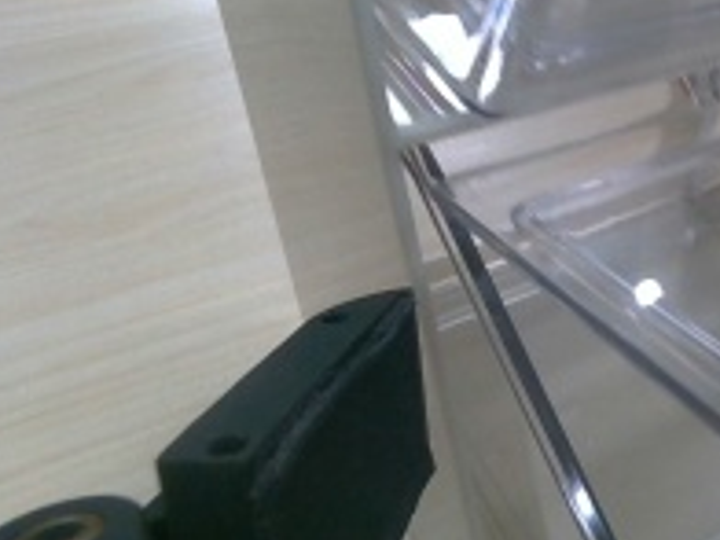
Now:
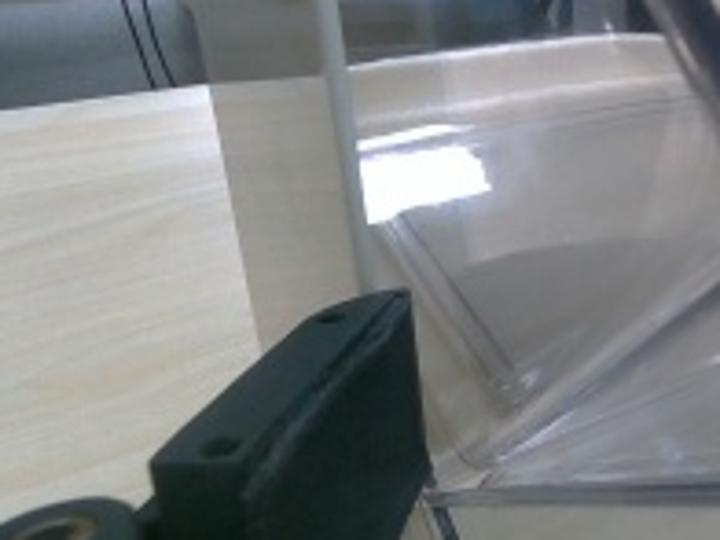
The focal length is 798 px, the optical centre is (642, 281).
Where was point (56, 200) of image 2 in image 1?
[47, 51]
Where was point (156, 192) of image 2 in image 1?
[151, 43]
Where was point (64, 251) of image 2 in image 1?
[57, 99]
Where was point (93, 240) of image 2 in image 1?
[87, 89]
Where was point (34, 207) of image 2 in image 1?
[24, 58]
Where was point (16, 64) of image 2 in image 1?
out of view
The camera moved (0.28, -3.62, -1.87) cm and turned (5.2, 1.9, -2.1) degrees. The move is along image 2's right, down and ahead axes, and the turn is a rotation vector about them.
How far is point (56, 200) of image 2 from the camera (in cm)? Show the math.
Match in image 1: (47, 51)
Lens distortion: too large to triangulate
Depth by eye ≈ 32.0 cm
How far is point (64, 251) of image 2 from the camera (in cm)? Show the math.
Match in image 1: (57, 99)
Lens distortion: too large to triangulate
Depth by eye ≈ 29.9 cm
